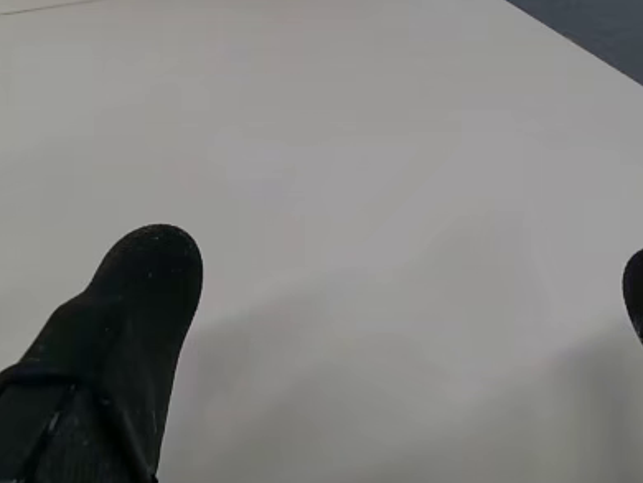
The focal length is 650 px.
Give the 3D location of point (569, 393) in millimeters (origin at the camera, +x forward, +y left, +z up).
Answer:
(131, -51, -31)

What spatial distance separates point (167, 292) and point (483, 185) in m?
0.12

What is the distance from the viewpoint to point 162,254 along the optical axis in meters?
0.09

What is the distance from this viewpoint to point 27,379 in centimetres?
6.6

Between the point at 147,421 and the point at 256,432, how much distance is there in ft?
0.16

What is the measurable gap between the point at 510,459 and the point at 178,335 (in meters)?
0.07

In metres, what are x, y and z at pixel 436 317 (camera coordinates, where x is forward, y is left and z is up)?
(0.146, -0.026, -0.017)

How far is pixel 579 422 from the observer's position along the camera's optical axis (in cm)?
12.5

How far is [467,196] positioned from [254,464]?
9.6 centimetres

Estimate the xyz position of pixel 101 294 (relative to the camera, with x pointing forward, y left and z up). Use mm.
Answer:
(80, 26, -6)

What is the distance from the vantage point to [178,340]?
3.83 inches

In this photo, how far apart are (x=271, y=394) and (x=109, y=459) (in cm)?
6.0

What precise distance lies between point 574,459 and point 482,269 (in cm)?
5.1

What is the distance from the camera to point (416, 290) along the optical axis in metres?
0.15

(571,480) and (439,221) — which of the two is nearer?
(571,480)

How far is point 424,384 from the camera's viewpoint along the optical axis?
13.3 cm

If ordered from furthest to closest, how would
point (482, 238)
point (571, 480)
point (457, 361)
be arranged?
point (482, 238), point (457, 361), point (571, 480)

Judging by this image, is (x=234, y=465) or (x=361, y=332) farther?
(x=361, y=332)

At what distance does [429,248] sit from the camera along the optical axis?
0.16m

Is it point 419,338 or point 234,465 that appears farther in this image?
point 419,338

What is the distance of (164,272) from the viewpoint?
0.300 ft

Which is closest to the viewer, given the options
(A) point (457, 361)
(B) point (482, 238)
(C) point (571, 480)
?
(C) point (571, 480)

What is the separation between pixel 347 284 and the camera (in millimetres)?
152
